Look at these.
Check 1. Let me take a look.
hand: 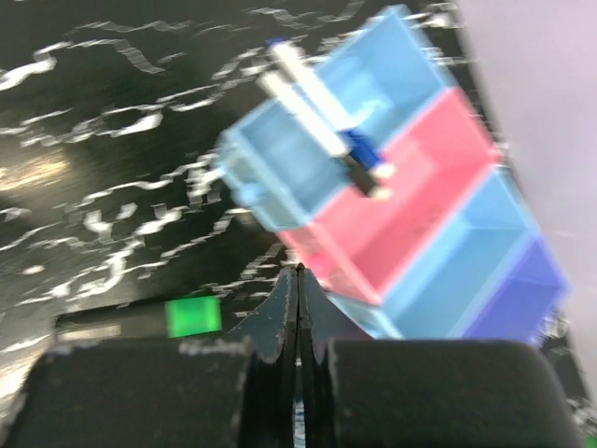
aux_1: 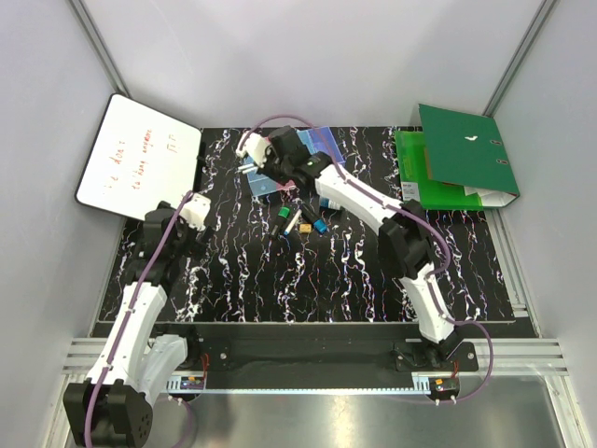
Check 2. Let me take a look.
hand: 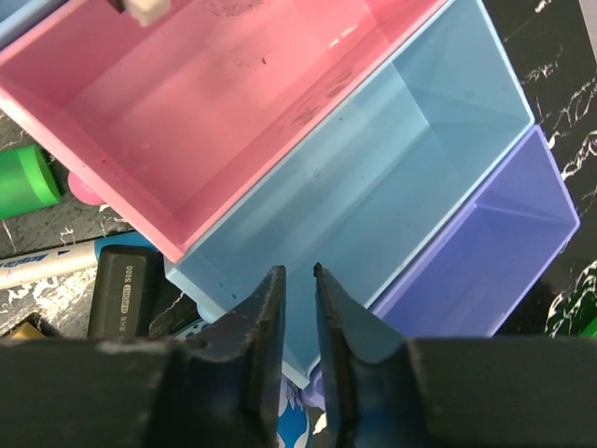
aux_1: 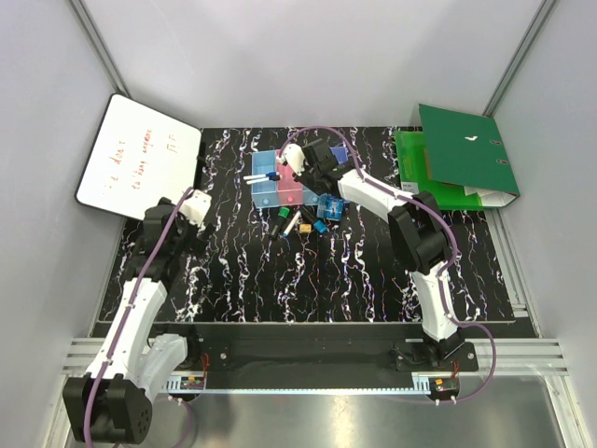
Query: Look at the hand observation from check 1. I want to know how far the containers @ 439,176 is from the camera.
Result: around 13.7 inches
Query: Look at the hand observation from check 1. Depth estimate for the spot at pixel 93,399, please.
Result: around 1.2 inches
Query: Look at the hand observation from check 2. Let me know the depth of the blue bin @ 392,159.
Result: around 9.0 inches
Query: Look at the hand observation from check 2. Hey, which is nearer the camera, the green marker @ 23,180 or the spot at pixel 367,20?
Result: the green marker @ 23,180
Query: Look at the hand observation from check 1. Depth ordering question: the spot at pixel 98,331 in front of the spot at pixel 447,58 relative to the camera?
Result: yes
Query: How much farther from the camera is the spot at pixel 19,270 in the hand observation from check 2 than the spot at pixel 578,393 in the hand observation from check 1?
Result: 5.1 inches
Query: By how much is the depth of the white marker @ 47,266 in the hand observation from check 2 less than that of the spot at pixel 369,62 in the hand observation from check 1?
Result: 6.2 inches
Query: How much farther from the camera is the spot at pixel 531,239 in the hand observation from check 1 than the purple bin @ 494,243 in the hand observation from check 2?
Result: 3.8 inches
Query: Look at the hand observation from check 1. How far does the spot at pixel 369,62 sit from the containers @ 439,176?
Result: around 4.9 inches
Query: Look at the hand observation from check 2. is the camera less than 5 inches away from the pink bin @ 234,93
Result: no
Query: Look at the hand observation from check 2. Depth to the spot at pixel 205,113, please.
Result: around 7.2 inches
